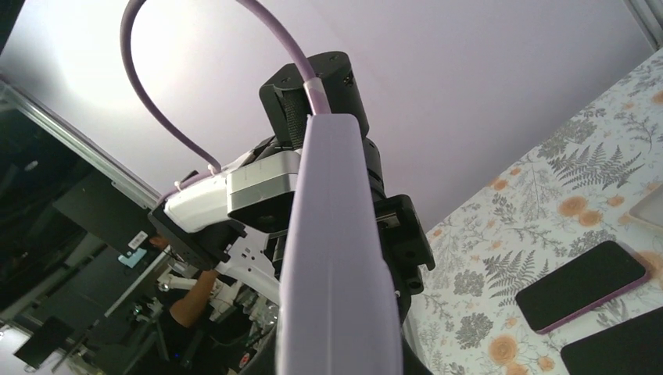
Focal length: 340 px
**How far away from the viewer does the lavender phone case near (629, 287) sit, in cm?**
38.5 centimetres

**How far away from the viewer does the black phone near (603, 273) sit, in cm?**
41.3 centimetres

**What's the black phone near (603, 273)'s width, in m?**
0.068 metres

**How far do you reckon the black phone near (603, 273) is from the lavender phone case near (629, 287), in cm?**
3.0 centimetres

